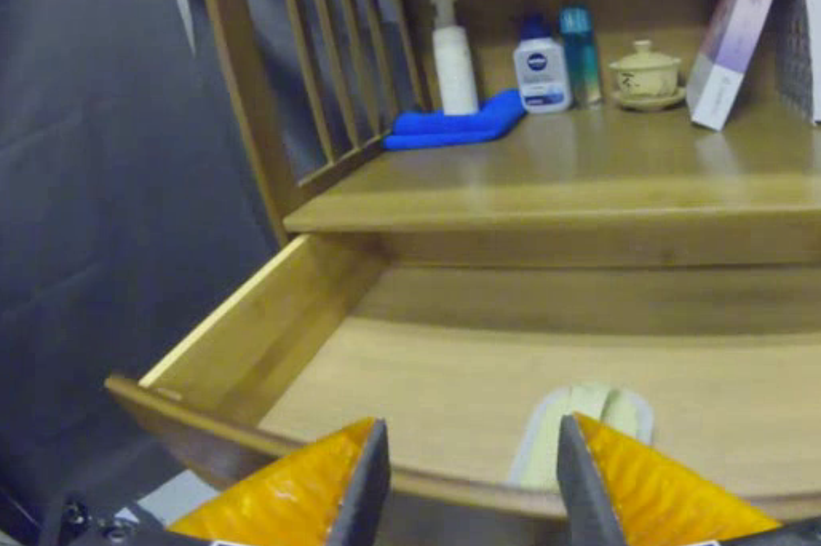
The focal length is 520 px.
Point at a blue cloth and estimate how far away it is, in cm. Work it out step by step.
Position in the image: (424, 130)
Edges: (384, 141), (523, 109)
Size in pixels = √((523 - 384)² + (141 - 109)²) = 143 px
True size ≈ 16.7 cm
Distance = focal length × true size / size in pixels = 520 × 16.7 / 143 = 60.7 cm
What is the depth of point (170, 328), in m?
1.082
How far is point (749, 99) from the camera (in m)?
0.543
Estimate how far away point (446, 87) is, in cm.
63.3
